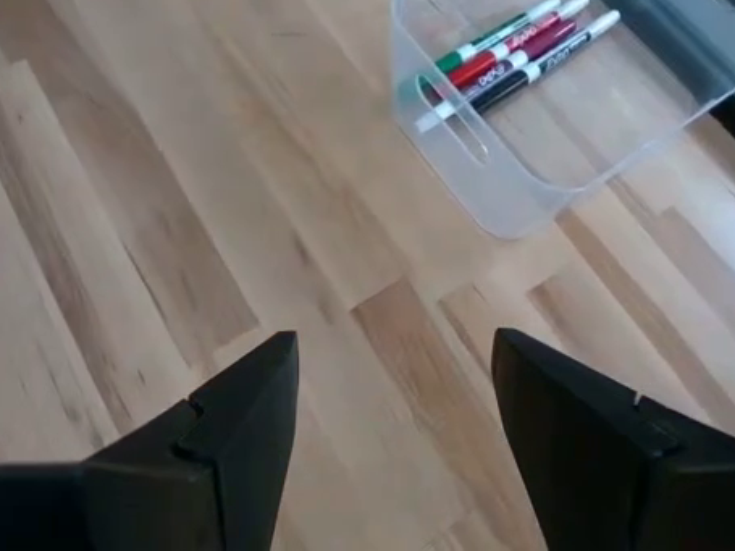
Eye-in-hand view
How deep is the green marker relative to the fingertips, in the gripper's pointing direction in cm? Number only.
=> 27.1
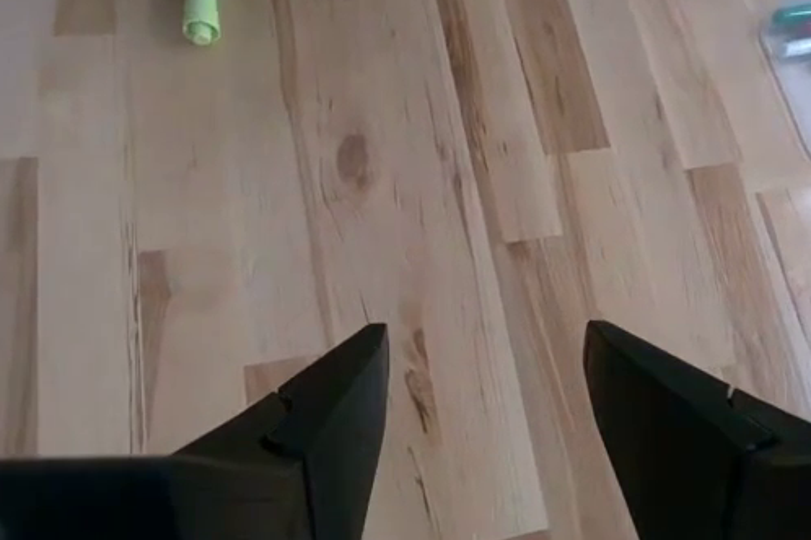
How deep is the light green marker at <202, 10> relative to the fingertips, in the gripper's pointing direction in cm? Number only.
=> 21.8
